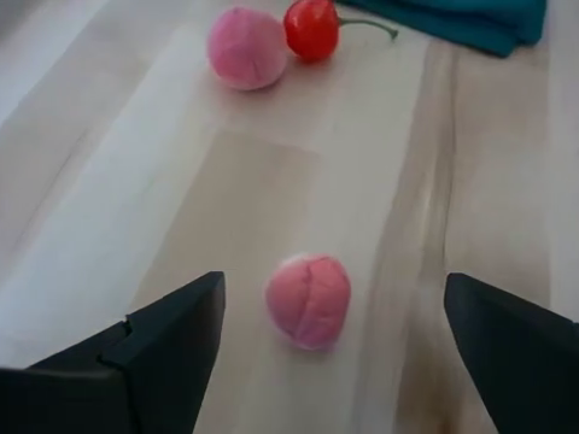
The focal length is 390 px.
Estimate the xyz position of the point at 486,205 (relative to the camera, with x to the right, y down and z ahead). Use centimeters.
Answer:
(7.4, -0.4, 14.3)

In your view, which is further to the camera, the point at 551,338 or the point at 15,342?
the point at 15,342

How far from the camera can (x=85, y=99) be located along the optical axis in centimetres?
17.3

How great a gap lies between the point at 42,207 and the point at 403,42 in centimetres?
17.2

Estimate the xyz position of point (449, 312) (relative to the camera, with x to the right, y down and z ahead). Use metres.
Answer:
(0.043, 0.026, 0.103)

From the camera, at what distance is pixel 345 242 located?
137 mm

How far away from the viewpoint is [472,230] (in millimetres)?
139

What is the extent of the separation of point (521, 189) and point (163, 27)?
0.590 feet

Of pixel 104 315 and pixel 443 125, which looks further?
pixel 443 125

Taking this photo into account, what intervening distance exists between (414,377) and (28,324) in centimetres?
12.3

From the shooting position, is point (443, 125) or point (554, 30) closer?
point (443, 125)

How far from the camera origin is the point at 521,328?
0.074m

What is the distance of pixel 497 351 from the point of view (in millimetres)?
81

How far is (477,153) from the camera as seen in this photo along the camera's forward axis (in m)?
0.155

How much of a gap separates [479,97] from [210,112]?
0.118 metres

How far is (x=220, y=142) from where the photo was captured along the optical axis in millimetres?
160

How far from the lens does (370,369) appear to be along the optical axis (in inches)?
4.61

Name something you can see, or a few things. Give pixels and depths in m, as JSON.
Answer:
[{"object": "pink berry", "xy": [308, 300], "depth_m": 0.111}, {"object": "red cherry", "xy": [313, 28], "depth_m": 0.168}]
